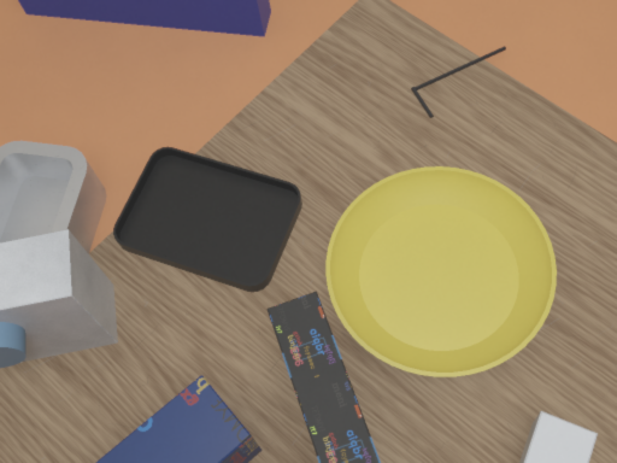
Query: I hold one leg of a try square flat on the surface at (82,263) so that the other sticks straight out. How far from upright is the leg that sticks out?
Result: Around 90 deg.
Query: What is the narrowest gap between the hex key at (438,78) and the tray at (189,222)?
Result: Around 3.9 in.
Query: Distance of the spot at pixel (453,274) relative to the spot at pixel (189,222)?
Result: Around 6.6 in.
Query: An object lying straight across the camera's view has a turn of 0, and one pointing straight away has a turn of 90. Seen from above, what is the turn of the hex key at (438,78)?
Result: Around 26 deg.
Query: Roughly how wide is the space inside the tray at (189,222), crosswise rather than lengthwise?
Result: Around 2.8 in.
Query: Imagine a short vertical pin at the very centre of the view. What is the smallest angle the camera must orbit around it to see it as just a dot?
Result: Around 26 deg.
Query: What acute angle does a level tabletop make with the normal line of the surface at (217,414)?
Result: Around 90 deg.
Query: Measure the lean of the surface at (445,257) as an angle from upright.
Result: Around 90 deg.
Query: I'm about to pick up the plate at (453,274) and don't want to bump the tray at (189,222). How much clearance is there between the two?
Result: Around 1.1 in.
